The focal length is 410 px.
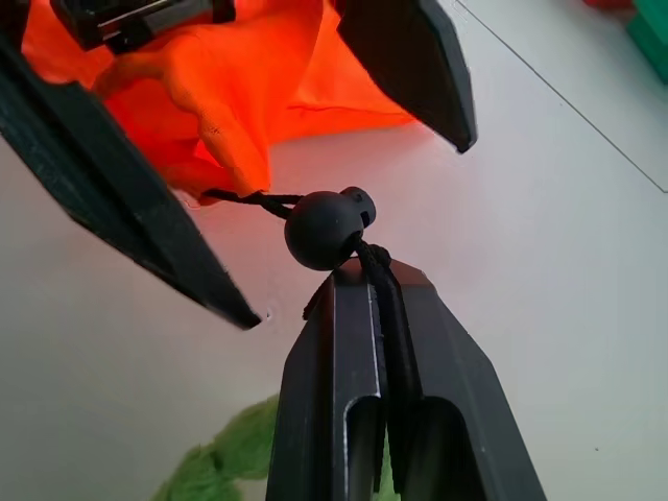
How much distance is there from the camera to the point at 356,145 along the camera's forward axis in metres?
0.205

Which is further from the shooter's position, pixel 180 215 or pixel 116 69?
pixel 116 69

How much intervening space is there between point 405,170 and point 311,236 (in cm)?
12.5

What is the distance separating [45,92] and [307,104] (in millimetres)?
111

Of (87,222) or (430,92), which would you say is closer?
(87,222)

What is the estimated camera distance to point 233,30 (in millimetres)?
111

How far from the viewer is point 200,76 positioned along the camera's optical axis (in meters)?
0.096

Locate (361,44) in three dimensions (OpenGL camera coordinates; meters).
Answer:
(0.009, 0.060, -0.120)

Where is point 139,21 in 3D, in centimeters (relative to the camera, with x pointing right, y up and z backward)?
(-4.9, 5.9, -10.5)

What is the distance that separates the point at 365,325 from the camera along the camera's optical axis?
0.227 ft

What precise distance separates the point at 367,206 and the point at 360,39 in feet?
0.179

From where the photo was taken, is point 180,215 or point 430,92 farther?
point 430,92

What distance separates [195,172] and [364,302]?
6.4 cm

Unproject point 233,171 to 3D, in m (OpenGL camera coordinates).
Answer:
(-0.023, 0.019, -0.099)

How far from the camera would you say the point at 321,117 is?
18.3cm

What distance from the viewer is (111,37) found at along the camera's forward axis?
10.5cm

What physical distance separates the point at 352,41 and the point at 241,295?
0.085 metres

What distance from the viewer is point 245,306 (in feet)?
0.271

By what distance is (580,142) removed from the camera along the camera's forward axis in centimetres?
26.2

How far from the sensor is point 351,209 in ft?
0.307
